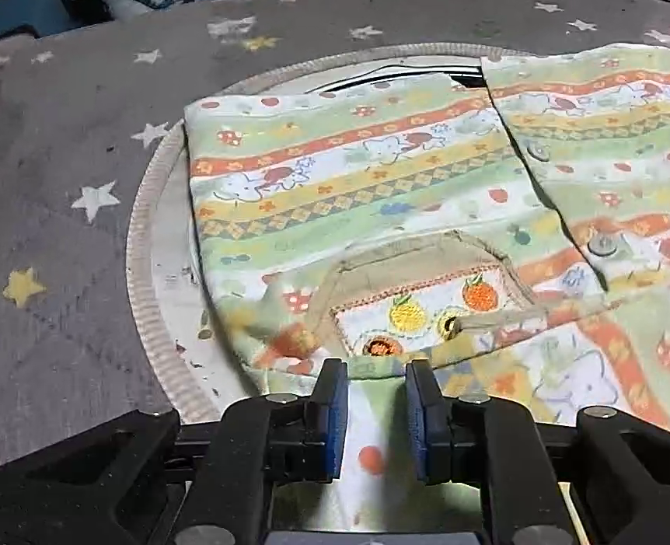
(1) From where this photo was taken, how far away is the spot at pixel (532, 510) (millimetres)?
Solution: 67
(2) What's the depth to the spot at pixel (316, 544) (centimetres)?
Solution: 6.3
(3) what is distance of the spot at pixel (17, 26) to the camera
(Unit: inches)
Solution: 37.9
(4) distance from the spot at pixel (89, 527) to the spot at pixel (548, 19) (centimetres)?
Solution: 47.3
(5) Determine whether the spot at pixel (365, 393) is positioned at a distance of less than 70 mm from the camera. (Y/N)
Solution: N.
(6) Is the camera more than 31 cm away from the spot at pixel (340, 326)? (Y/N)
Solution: N.
